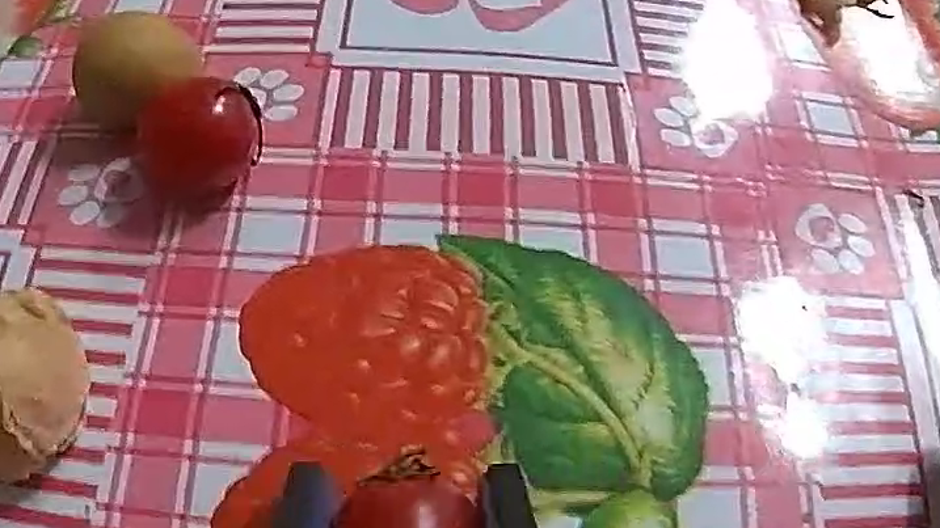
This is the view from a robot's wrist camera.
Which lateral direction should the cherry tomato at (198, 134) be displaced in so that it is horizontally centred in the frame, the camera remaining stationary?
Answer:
Right.
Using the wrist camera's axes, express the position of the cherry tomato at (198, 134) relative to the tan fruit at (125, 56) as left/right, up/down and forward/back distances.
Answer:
Right 0.7 inches; down 0.7 inches; back 0.2 inches.
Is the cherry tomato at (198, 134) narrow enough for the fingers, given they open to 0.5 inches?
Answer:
No.
